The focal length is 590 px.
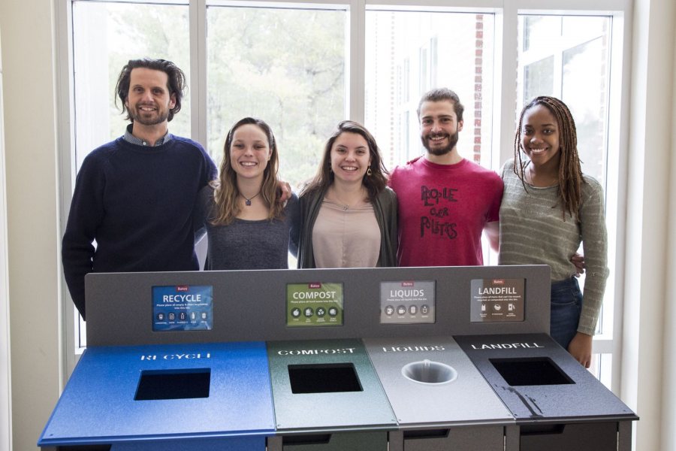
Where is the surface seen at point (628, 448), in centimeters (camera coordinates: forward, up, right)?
(123, -46, 61)

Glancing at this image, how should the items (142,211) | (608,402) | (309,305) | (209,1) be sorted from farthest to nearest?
(209,1), (142,211), (309,305), (608,402)

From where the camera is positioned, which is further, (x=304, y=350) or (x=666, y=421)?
(x=666, y=421)

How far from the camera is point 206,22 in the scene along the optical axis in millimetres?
2727

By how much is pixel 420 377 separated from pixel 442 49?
205cm

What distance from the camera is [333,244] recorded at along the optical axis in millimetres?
2328

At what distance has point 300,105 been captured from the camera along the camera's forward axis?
288 cm

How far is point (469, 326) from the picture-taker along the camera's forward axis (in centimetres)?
157

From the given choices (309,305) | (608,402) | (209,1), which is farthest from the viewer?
(209,1)

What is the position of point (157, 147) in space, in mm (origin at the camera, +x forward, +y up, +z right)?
(2312, 304, -705)

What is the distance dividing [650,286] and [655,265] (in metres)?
0.10

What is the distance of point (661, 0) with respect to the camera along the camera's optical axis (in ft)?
9.12

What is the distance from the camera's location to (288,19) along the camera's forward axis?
9.32 feet

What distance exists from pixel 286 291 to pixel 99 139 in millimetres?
1754

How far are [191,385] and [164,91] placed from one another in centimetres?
134

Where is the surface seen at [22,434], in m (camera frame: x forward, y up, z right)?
(2.63, -0.93, -1.40)

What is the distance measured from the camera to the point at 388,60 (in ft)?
9.77

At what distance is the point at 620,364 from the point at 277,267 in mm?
1917

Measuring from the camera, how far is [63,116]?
8.63 ft

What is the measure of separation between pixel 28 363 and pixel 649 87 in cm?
312

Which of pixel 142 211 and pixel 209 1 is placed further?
pixel 209 1

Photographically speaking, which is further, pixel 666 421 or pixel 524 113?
pixel 666 421

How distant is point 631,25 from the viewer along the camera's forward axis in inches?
115
